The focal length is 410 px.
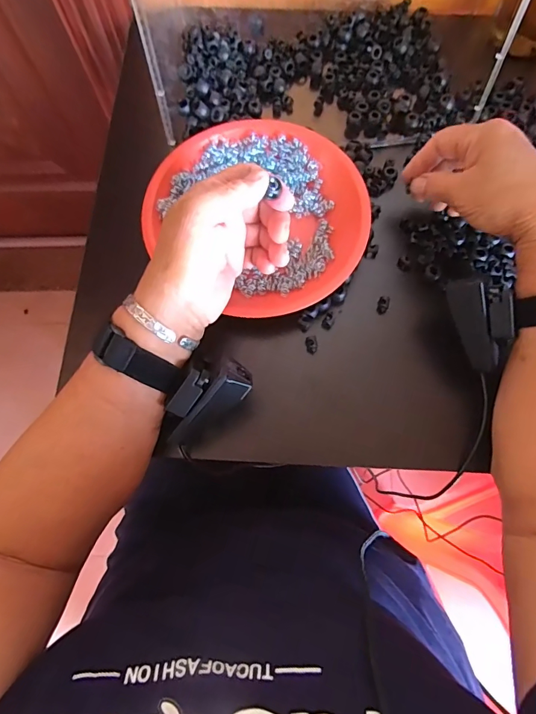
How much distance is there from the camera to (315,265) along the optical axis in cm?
36.2

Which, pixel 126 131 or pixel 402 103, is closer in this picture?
pixel 402 103

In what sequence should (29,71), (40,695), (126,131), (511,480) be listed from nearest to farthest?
1. (40,695)
2. (511,480)
3. (126,131)
4. (29,71)

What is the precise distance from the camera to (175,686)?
20.4cm

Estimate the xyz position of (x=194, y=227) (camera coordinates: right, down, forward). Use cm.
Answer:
(-4.5, -7.9, 25.1)

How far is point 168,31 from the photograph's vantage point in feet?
1.342

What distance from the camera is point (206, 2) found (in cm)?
41.1

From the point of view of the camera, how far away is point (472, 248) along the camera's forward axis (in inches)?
14.58

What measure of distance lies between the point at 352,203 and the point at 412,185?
0.171 ft

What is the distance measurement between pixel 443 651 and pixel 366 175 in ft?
1.369

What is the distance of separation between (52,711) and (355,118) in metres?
0.488

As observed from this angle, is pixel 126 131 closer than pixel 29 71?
Yes

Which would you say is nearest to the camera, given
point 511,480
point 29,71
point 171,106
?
point 511,480

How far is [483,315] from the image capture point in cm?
30.0

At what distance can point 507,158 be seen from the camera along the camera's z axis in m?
0.281

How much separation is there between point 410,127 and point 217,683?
46.8 centimetres

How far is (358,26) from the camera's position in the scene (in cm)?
42.4

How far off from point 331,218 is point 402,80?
0.183 metres

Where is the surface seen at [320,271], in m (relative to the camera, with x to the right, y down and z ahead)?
(0.045, -0.075, 0.359)

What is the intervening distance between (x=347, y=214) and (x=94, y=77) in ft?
1.379

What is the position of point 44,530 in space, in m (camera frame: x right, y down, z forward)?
(-0.144, 0.111, 0.264)

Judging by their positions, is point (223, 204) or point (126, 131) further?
point (126, 131)

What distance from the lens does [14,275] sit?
1364mm
